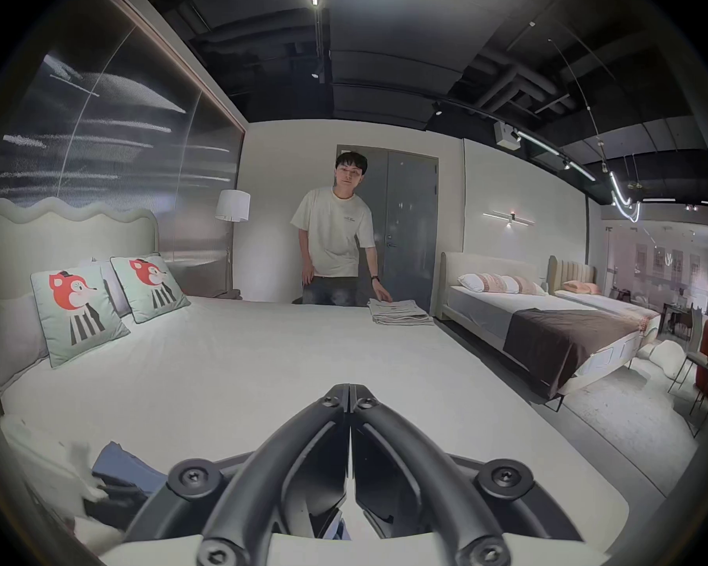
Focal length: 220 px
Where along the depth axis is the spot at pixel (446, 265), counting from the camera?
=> Roughly 277.4 cm from the viewpoint.
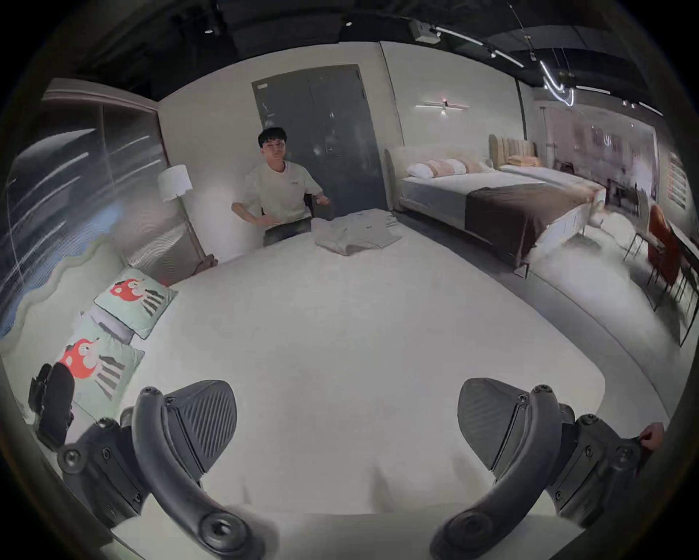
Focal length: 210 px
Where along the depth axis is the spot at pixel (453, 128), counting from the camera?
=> Roughly 253.9 cm from the viewpoint.
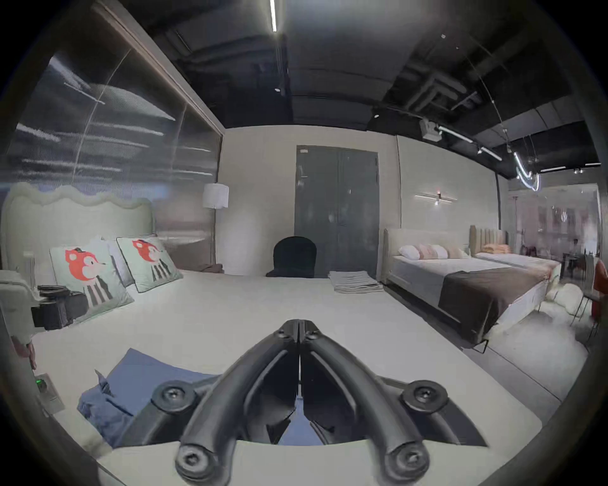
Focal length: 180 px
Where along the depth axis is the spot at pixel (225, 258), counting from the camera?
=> Roughly 279.0 cm from the viewpoint.
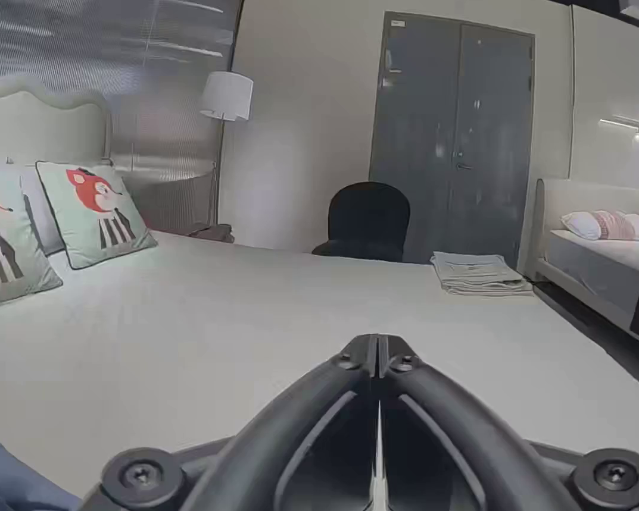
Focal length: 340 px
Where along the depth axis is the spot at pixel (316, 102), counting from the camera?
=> Roughly 267.5 cm from the viewpoint.
